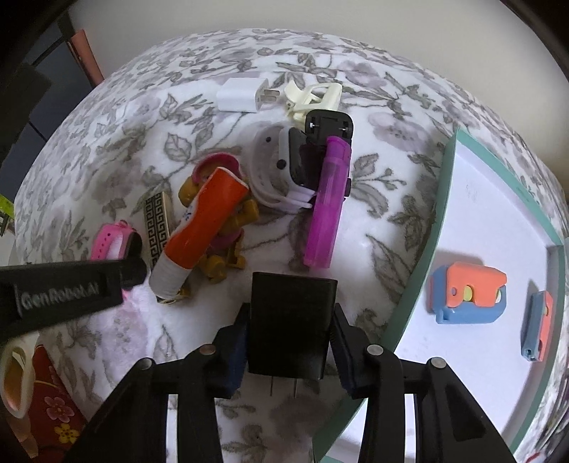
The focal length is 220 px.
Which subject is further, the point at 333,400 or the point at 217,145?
the point at 217,145

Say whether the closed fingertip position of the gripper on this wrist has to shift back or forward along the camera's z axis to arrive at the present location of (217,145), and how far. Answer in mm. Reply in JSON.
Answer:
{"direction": "forward", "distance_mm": 40}

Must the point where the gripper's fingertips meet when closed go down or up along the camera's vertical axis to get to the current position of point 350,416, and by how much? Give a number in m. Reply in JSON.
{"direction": "down", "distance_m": 0.043}

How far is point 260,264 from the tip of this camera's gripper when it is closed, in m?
0.034

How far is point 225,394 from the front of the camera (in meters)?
0.063

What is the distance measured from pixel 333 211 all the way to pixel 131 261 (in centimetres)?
12.9

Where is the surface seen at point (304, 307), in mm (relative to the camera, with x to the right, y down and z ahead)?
(8, 26, 100)

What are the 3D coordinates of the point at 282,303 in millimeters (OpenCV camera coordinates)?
(-3, 25, 100)

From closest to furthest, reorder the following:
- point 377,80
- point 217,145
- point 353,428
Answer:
1. point 353,428
2. point 217,145
3. point 377,80

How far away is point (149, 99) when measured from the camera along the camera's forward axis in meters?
0.199

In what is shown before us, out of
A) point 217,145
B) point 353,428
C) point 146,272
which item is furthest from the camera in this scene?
point 217,145

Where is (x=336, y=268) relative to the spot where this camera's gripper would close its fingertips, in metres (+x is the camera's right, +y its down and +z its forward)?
(0.029, -0.026, 0.005)

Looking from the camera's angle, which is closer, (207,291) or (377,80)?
(207,291)

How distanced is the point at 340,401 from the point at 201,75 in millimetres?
399

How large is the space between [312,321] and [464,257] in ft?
0.439

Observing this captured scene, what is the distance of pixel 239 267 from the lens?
0.432ft

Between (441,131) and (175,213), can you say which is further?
(441,131)

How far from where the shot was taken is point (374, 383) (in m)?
0.061

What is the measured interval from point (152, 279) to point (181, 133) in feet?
0.518

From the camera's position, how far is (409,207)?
0.148 m

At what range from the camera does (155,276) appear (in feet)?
0.332

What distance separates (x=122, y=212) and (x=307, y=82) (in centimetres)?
23.7

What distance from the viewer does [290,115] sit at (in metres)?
0.180

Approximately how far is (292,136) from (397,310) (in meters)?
0.118

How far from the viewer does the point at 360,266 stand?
0.442 feet

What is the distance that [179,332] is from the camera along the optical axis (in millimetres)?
123

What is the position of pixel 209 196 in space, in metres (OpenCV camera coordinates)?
(-0.037, -0.026, 0.097)
